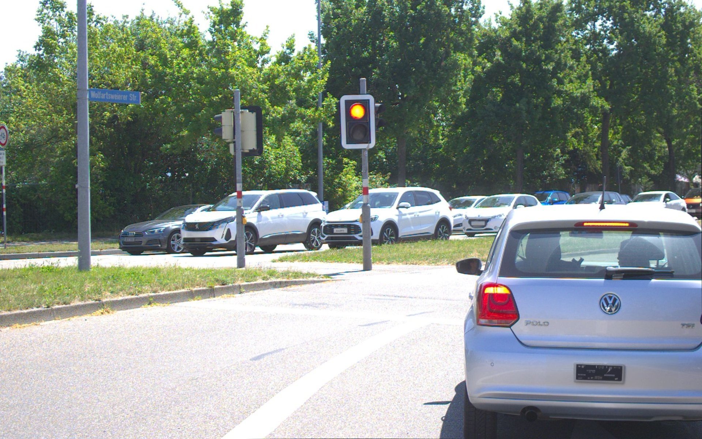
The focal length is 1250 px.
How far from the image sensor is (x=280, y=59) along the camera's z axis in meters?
40.7

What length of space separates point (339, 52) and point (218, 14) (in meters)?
6.40

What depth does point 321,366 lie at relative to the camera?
11.1 metres

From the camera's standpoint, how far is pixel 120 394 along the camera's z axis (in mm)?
9406

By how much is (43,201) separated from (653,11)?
109ft

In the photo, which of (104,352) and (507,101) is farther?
(507,101)

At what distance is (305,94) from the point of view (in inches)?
1644

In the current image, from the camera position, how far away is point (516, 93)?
5684 centimetres

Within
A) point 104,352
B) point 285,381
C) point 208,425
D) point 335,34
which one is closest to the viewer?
point 208,425

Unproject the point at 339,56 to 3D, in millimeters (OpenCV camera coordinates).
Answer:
(-331, -5871, 46861)

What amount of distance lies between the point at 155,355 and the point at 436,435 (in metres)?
4.44

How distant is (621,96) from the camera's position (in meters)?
61.6

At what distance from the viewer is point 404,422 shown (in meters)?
8.50

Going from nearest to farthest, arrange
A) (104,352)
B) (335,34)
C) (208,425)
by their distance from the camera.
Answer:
(208,425) < (104,352) < (335,34)

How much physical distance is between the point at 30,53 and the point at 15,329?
31.6 metres

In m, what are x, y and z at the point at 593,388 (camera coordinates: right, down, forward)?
(1.34, 0.94, 6.85)

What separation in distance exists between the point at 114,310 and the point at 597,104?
45.5 m

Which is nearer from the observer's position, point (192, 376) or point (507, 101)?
point (192, 376)

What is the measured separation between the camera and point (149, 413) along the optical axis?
8.79 meters

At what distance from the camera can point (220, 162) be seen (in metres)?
48.7

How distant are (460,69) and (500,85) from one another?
1198 centimetres

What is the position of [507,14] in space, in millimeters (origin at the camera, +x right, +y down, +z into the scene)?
(7398, -9269, 58277)

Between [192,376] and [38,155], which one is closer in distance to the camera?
[192,376]
